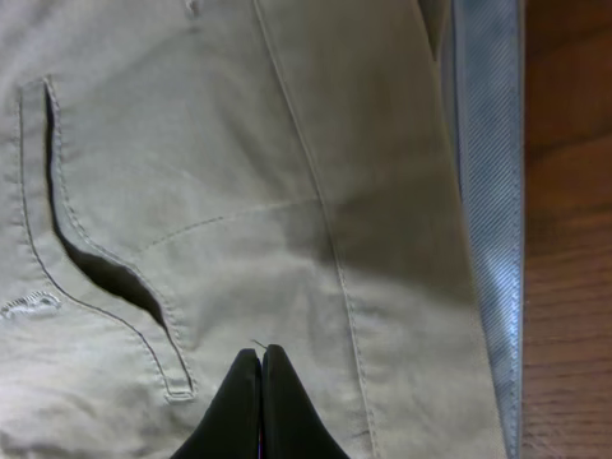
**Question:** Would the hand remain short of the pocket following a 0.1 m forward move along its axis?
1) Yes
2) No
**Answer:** 2

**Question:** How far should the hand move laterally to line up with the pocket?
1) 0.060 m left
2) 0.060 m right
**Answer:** 1

